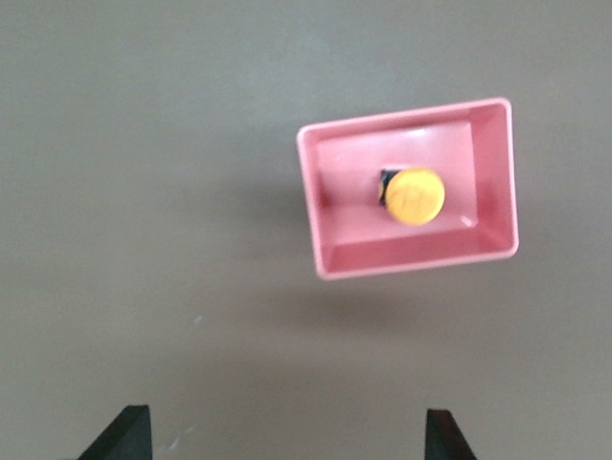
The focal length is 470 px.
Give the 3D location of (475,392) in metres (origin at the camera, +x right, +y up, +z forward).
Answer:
(0.158, -0.151, 0.422)

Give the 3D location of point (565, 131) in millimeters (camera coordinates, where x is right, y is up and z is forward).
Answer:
(212, 81, 376)

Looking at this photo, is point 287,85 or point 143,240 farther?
point 143,240

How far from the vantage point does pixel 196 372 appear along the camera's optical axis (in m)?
0.437

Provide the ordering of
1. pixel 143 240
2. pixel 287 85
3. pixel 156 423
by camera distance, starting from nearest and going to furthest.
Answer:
pixel 287 85 → pixel 143 240 → pixel 156 423

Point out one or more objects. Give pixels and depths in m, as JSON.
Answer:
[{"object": "pink bin", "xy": [333, 230], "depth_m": 0.402}, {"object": "yellow button", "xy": [414, 195], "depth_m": 0.314}]

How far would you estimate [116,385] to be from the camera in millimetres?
445

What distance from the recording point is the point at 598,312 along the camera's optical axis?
15.77 inches

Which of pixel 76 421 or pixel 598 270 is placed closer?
pixel 598 270

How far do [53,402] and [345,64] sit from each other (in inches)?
16.29

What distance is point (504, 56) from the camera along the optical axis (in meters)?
0.369

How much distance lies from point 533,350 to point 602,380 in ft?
0.237

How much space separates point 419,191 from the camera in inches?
12.33

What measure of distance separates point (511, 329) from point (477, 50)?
0.787 feet

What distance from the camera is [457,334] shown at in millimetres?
413

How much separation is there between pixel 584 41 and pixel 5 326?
559 millimetres

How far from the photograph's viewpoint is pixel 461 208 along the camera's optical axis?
391 millimetres

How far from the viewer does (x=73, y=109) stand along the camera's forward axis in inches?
15.79
